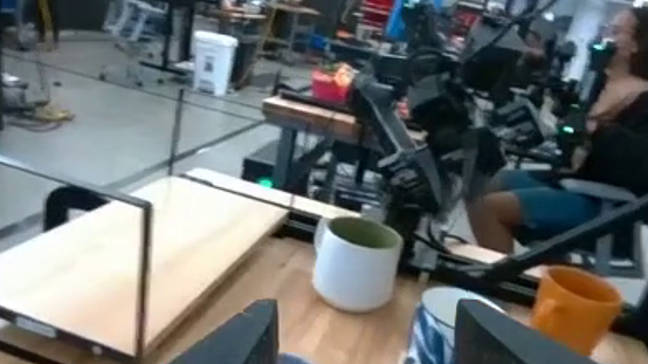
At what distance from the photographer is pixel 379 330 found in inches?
24.36

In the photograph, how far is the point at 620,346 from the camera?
69.4cm

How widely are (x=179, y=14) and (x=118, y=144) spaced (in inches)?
89.28

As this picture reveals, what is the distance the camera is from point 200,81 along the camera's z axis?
5517 mm

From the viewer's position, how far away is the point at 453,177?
617mm

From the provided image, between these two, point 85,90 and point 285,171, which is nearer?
point 285,171

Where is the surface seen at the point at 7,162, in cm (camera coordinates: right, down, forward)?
(-23.9, -1.4, 40.5)

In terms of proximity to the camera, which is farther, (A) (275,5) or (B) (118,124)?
(A) (275,5)

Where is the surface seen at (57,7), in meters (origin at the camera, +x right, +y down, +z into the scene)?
(-2.707, -1.758, 5.576)

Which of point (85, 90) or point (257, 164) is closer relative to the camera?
point (257, 164)

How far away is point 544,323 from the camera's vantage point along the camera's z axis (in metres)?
0.607

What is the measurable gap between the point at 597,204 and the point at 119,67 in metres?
5.139

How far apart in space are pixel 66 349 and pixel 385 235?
38.2 cm

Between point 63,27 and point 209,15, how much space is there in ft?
5.001

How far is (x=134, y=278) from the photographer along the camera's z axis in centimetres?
52.9

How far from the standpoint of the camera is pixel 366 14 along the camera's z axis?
412.3 centimetres

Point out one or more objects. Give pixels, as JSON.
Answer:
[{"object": "person", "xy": [620, 111]}]

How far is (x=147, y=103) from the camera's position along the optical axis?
204.62 inches
